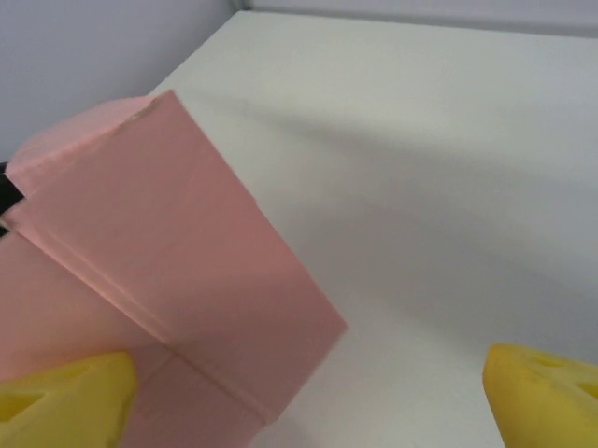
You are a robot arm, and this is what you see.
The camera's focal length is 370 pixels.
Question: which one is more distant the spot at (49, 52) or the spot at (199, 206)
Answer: the spot at (49, 52)

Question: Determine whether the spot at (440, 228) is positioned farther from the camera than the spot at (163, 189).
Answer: yes

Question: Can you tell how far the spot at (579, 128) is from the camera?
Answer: 0.312 m

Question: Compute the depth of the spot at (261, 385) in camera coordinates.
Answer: 0.113 m

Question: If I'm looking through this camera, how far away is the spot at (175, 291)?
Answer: 0.094 m

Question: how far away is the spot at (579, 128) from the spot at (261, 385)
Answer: 0.348 m

